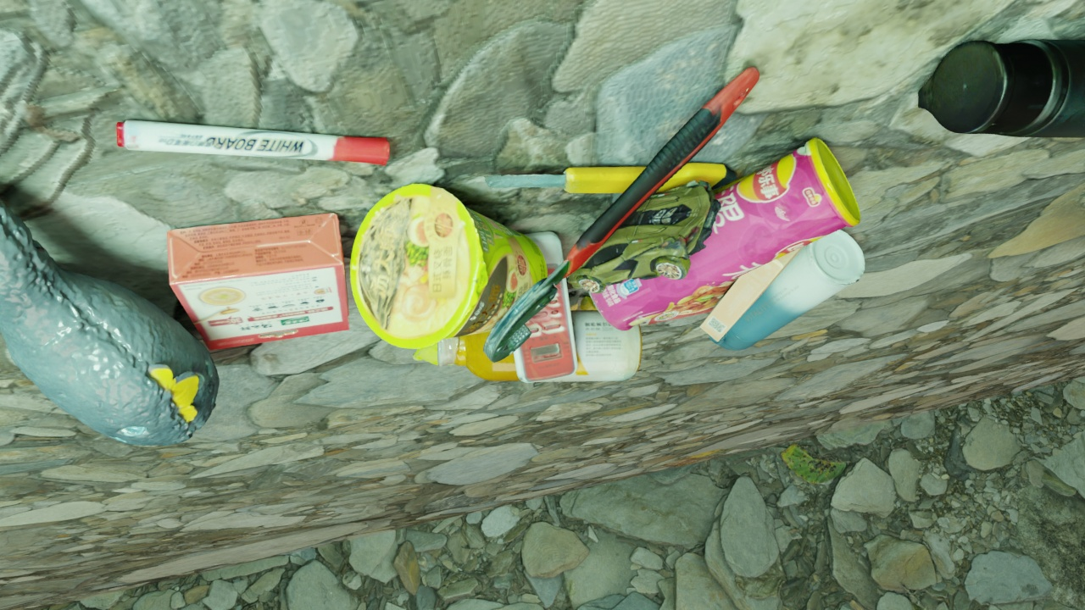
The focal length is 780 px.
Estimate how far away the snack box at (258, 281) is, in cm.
58.2
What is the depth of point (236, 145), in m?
0.432
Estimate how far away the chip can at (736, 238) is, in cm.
62.3
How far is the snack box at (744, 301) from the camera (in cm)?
75.0
